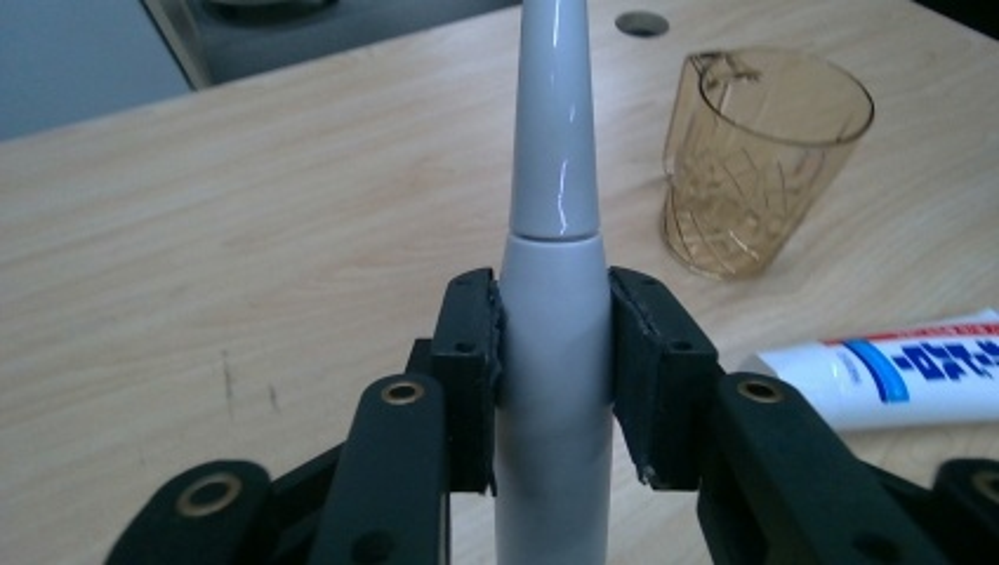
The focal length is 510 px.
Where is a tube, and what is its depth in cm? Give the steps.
Pixel: (905, 377)
Opposite edges: (869, 335), (875, 427)
Size in pixels = √((875 - 869)² + (427 - 335)²) = 92 px
Actual size ≈ 4.1 cm
Distance from the camera = focal length × actual size / size in pixels = 510 × 4.1 / 92 = 22.7 cm
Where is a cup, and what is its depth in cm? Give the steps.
Pixel: (771, 109)
Opposite edges: (735, 277), (788, 50)
Size in pixels = √((788 - 735)² + (277 - 50)²) = 233 px
Actual size ≈ 12.0 cm
Distance from the camera = focal length × actual size / size in pixels = 510 × 12.0 / 233 = 26.3 cm
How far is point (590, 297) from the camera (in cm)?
8.8
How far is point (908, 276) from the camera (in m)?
0.29
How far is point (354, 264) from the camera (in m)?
0.31
